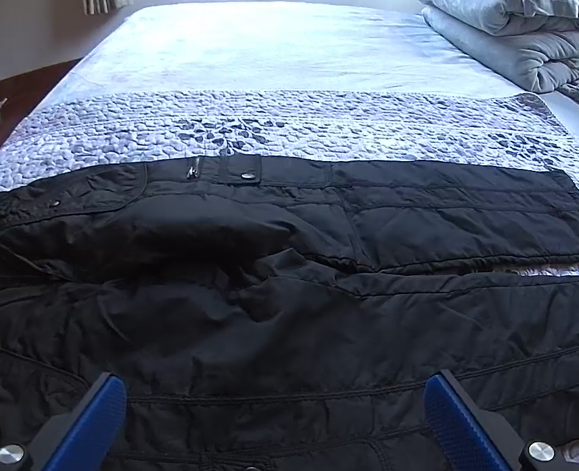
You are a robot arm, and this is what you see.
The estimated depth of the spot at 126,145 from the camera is 23 in.
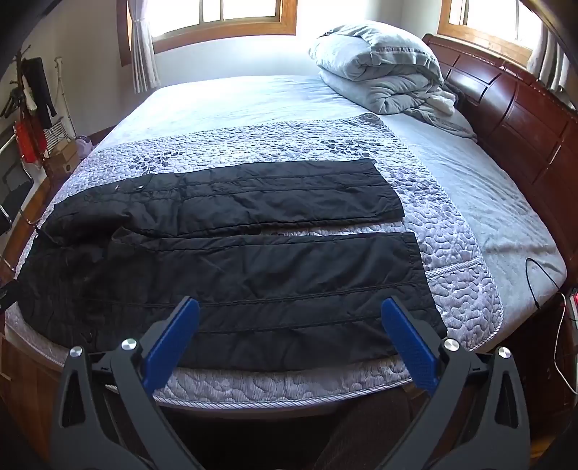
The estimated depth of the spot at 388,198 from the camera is 16 in.
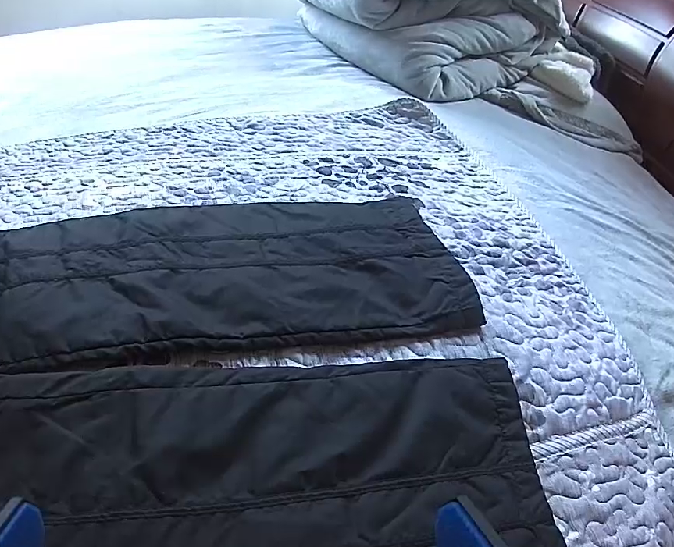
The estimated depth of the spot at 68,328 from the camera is 13 in.
